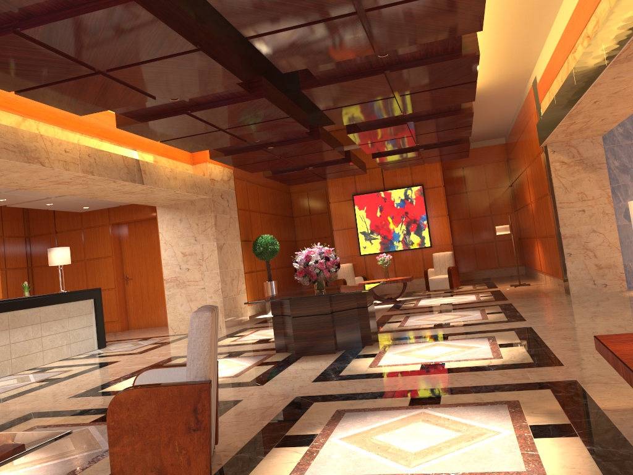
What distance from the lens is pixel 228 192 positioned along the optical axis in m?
12.4

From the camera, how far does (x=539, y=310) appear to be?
8302 mm

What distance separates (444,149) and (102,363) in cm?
824

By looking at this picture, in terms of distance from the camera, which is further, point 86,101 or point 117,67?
point 86,101

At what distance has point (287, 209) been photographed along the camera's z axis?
17677 mm

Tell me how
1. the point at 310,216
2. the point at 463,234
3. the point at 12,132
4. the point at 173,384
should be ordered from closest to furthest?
1. the point at 173,384
2. the point at 12,132
3. the point at 463,234
4. the point at 310,216

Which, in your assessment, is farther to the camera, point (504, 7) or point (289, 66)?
point (504, 7)

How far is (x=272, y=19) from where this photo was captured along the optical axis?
15.6ft

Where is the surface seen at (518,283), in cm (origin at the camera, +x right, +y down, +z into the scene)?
(466, 157, 1262)

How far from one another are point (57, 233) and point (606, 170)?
1256 cm

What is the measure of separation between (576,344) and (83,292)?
27.0 feet

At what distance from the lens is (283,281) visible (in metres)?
16.3

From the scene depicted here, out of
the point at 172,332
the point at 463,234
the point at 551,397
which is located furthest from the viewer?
the point at 463,234

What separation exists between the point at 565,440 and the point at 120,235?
12.6 m

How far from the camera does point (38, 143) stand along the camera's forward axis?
6830 millimetres

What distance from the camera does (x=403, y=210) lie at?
15.1m

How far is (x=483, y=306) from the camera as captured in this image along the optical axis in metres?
9.68

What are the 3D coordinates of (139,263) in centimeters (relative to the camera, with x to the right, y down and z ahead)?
(-445, 119, 1376)

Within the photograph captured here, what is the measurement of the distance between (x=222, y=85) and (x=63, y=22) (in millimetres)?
2133

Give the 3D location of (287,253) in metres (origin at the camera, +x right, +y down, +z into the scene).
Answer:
(-0.91, 1.17, 17.04)

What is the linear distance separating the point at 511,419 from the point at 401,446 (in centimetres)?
79

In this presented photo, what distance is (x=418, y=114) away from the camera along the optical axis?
30.1 ft

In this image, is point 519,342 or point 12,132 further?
point 12,132
